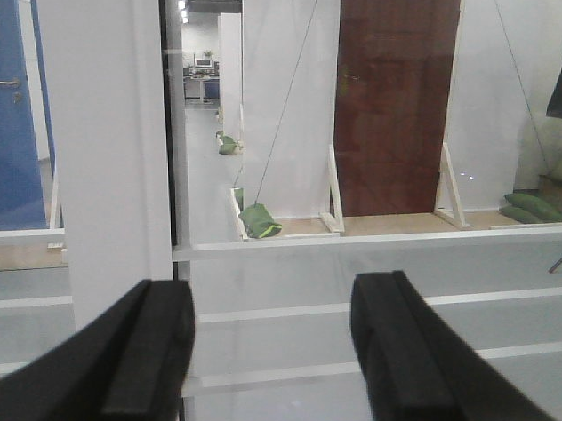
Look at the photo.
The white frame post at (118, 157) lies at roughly 13.1 inches from the camera.
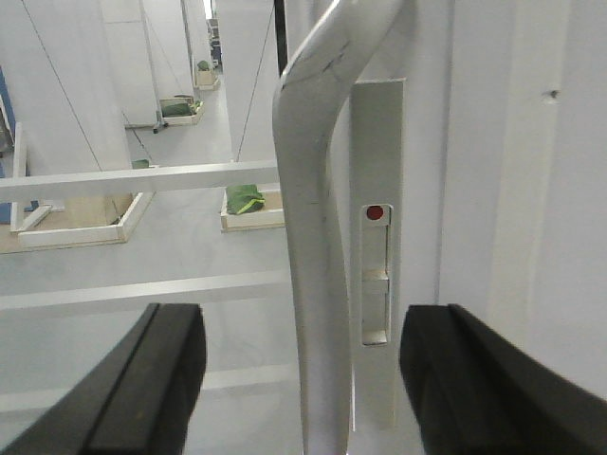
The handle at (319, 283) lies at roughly 8.0 inches from the camera.
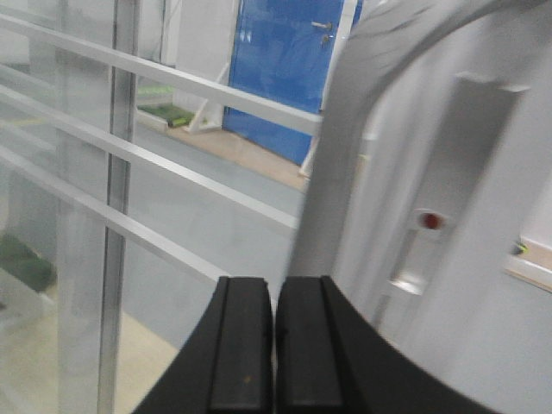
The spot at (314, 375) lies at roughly 3.1 inches from the camera.
